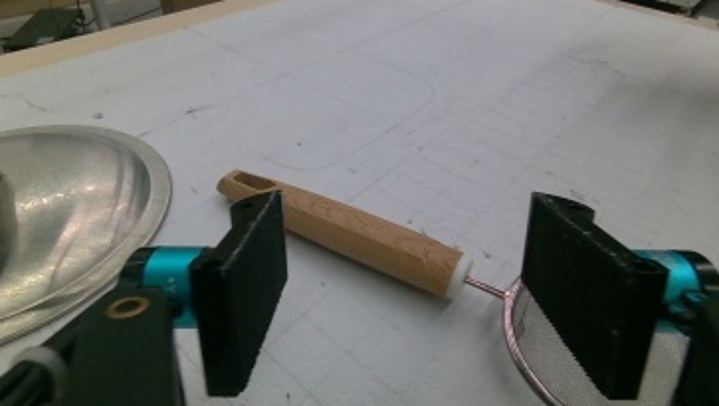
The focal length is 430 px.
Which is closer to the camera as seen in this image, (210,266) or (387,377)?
(210,266)

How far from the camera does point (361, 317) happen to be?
167mm

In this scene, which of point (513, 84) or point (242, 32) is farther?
point (242, 32)

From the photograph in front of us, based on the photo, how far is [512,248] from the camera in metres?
0.20

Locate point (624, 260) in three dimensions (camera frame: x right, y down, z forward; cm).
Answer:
(4.4, 1.0, 7.1)

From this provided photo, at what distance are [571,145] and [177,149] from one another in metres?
0.24

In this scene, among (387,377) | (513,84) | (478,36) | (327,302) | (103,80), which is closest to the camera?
(387,377)

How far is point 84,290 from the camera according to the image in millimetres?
167

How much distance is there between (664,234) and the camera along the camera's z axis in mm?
211

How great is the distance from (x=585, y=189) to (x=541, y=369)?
0.12 m

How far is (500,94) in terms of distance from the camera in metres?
0.31

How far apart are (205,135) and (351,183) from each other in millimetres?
95

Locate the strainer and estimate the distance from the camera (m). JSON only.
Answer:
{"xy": [361, 236], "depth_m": 0.175}

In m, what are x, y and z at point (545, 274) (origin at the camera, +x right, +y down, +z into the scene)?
(0.041, 0.016, 0.094)

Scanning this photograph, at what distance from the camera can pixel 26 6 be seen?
1.82 meters

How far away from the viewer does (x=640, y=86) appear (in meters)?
0.34

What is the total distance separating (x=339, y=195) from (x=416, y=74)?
15.6 cm

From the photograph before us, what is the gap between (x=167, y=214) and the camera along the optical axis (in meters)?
0.20
